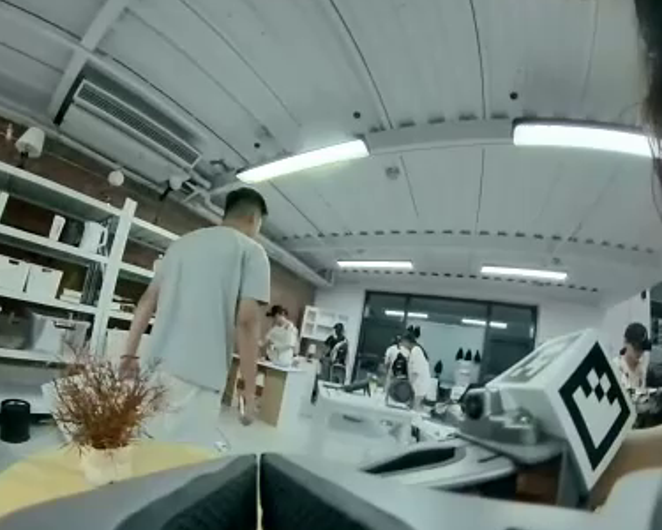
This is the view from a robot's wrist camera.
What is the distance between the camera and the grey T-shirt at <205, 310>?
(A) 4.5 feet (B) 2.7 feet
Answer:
B
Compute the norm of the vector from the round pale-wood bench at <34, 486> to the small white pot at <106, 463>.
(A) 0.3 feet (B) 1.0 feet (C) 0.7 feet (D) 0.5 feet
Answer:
D
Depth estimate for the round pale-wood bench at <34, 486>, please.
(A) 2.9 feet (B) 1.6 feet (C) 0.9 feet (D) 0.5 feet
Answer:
D
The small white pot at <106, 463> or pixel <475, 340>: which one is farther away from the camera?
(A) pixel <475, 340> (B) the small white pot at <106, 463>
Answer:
A
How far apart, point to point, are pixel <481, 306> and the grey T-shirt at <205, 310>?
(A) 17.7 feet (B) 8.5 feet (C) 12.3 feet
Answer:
A
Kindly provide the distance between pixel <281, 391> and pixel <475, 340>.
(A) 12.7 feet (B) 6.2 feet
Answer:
A
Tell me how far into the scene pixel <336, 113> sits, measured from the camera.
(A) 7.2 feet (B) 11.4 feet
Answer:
A
